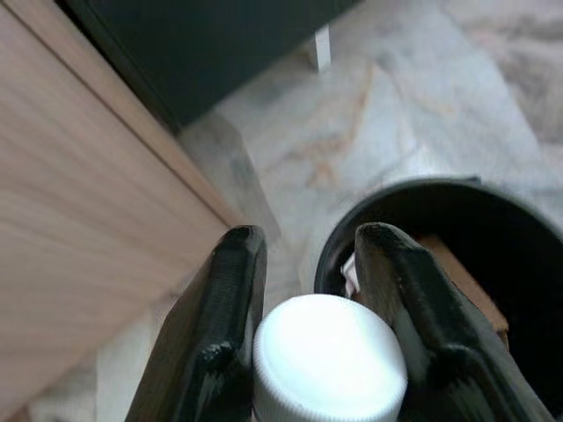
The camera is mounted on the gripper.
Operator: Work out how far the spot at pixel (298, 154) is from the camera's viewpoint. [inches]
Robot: about 31.8 inches
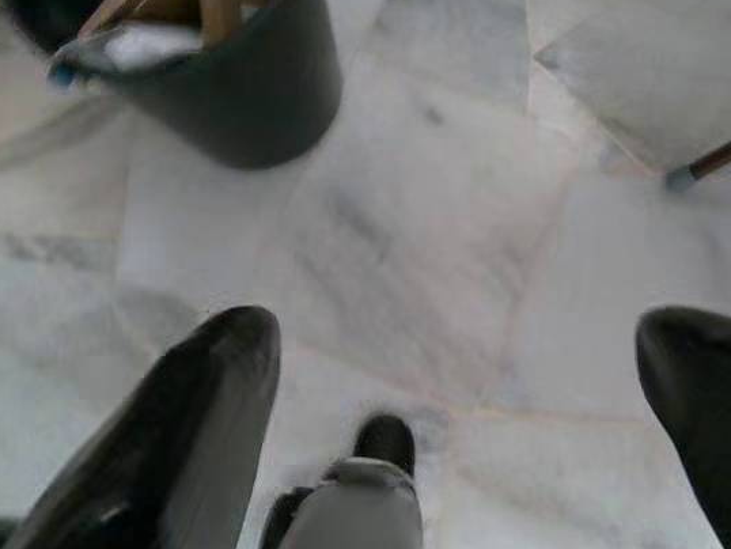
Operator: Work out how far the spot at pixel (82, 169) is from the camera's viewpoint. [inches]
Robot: about 31.0 inches
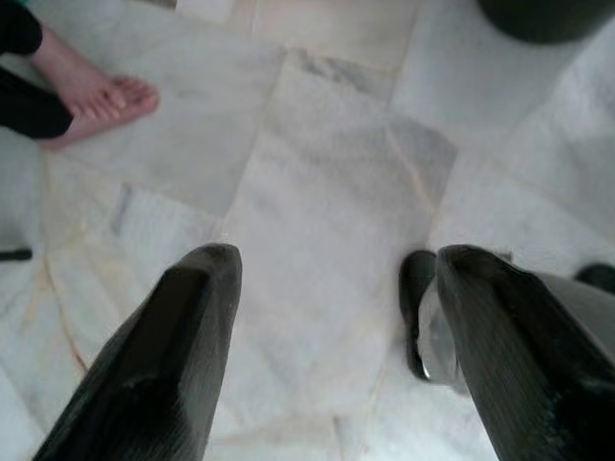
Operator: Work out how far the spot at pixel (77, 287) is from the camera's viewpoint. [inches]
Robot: about 28.3 inches
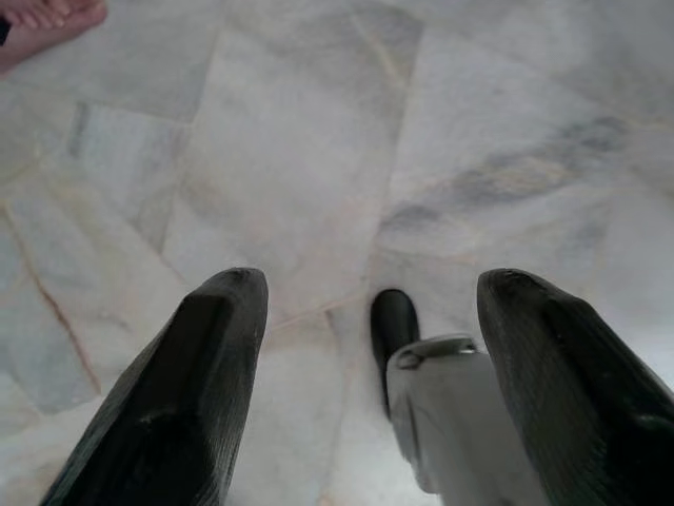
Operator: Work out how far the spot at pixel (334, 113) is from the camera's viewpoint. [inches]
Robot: about 26.3 inches
